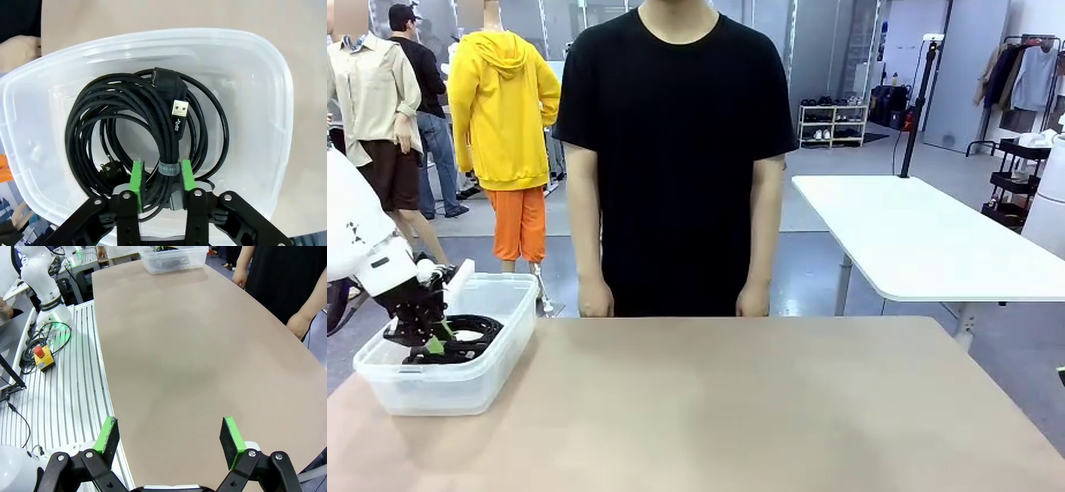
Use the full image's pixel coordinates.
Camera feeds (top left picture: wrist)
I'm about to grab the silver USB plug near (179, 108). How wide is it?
0.5 inches
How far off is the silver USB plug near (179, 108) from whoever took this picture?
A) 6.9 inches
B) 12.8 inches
A)
